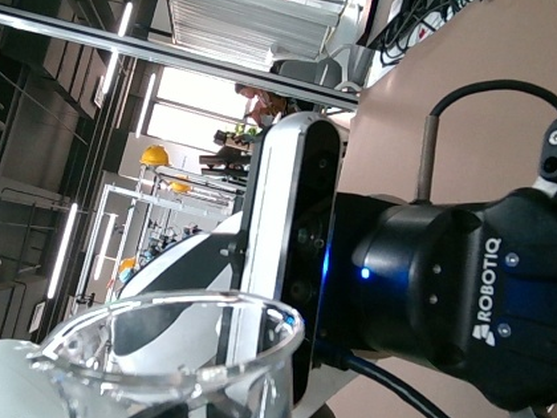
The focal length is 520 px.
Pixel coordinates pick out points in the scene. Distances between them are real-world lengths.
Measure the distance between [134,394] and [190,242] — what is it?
0.564 feet

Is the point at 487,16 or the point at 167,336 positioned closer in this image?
the point at 167,336

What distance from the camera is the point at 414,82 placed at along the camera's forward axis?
1044 mm

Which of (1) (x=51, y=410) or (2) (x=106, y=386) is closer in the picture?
(2) (x=106, y=386)

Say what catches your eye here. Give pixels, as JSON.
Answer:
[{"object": "glass cup", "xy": [187, 402]}]

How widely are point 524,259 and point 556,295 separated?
0.018m

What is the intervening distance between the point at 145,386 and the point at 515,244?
173 mm

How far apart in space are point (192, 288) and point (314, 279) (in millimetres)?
61

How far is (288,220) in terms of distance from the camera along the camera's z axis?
0.219 meters

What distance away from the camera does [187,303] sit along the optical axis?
13.5 cm

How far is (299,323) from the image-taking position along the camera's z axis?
0.114 metres

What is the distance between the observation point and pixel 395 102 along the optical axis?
112.4 centimetres

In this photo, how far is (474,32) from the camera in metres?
0.827

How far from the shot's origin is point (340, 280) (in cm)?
25.3

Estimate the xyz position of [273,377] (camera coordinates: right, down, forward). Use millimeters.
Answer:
(-1, 33, 101)

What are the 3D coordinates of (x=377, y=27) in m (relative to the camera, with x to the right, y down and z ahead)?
(0.243, -0.452, 1.298)

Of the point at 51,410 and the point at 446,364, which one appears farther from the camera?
the point at 51,410

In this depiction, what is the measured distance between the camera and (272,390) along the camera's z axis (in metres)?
0.101
